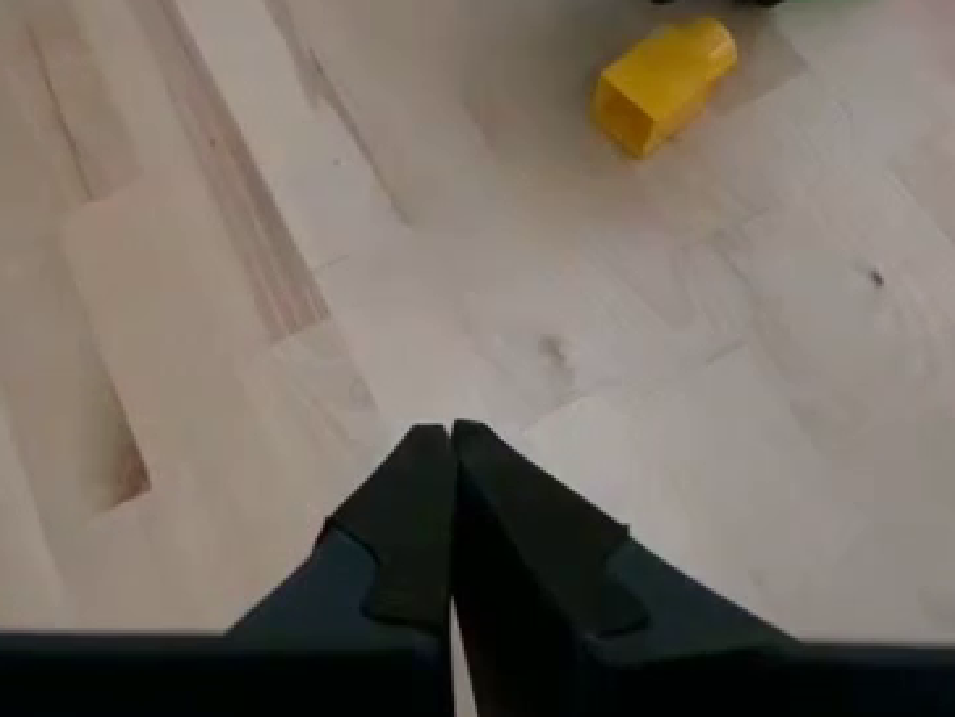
**Question:** Estimate how far from the lens the yellow block at pixel (659, 82) is. Use centimeters. Return JSON.
**Answer:** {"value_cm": 34}

**Question:** Before I go further, how long is the yellow block at pixel (659, 82), in centimeters? Return JSON.
**Answer:** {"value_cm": 6}

**Question:** Planning a pinch grasp: is the yellow block at pixel (659, 82) narrower than the 6 cm finger gap? Return JSON.
**Answer:** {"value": true}

